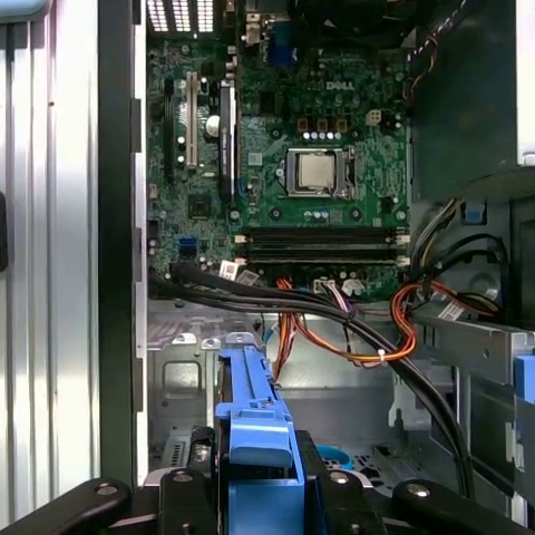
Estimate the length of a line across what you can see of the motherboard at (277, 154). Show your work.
True span ≈ 21.5 cm
Endpoints: (277, 35), (278, 276)
Span in the image = sqrt((278 - 277)^2 + (276 - 35)^2) = 241 px
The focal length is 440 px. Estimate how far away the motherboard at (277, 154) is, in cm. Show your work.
Depth = focal length * true span / span in the image = 440 * 21.5 / 241 = 39.3 cm
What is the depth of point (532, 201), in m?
0.40
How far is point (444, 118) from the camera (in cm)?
36.3
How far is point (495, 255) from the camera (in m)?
0.42
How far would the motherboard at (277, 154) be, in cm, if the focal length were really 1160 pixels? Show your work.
Depth = focal length * true span / span in the image = 1160 * 21.5 / 241 = 103.5 cm
